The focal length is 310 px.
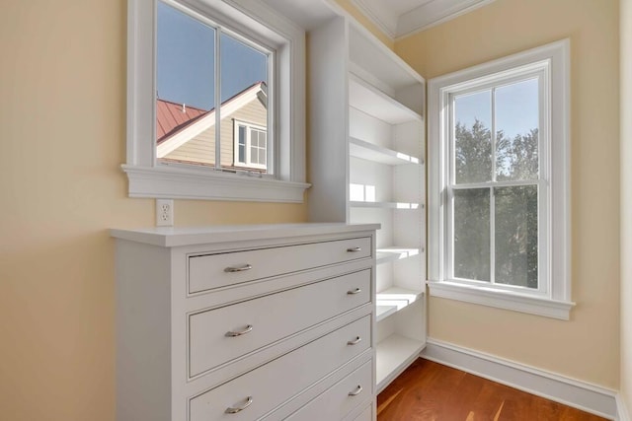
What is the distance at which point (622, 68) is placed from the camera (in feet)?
5.49

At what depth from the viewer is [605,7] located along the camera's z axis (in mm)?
1821

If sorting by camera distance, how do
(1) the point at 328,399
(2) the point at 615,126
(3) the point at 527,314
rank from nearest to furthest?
(1) the point at 328,399
(2) the point at 615,126
(3) the point at 527,314

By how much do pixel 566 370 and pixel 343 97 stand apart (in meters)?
2.18

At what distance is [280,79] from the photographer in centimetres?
183

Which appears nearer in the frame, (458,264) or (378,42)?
(378,42)

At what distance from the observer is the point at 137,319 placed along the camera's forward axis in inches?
39.3

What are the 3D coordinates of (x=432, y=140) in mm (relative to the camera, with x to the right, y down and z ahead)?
(946, -571, 2523)

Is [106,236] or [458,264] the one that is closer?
[106,236]

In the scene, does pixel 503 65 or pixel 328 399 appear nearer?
pixel 328 399

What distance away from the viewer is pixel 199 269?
2.95ft

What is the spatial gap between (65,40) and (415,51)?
2.44 metres

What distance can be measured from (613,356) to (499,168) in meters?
1.31

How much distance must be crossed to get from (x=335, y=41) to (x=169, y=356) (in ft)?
5.68

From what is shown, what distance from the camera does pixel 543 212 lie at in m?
2.05

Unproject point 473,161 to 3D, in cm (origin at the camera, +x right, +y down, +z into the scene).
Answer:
(122, -38, 240)

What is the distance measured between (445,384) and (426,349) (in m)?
0.37

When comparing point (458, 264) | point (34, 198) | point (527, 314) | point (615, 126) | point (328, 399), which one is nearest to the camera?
point (34, 198)

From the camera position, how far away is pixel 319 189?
184cm

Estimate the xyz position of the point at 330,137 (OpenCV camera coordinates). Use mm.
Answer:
(83, -422, 1788)

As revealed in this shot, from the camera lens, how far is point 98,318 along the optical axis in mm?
1099

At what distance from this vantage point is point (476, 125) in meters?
2.40

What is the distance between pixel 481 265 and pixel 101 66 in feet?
8.37
